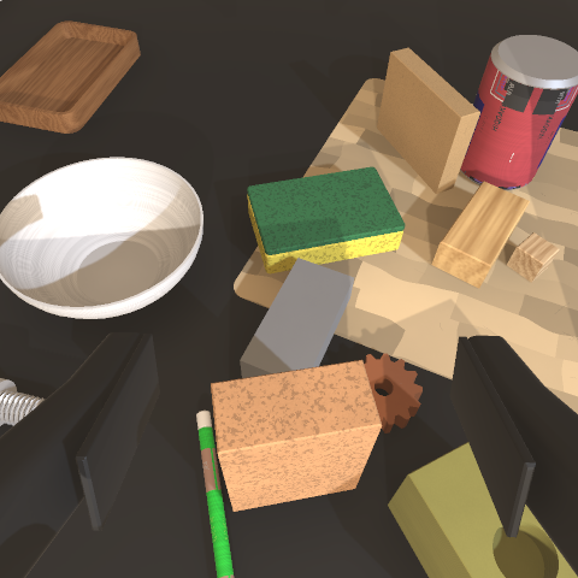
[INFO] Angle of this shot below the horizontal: 54 deg
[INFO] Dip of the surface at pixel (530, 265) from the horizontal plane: 89 deg
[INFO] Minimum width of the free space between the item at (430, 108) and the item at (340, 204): 53mm
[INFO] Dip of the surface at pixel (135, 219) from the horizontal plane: 40 deg
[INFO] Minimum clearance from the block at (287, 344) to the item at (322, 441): 26mm
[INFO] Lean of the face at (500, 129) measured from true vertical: 0 deg
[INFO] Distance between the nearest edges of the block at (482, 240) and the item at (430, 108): 25mm
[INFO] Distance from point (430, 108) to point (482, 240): 123mm
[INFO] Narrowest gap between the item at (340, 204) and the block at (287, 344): 8mm
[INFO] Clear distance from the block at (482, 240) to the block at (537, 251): 9mm
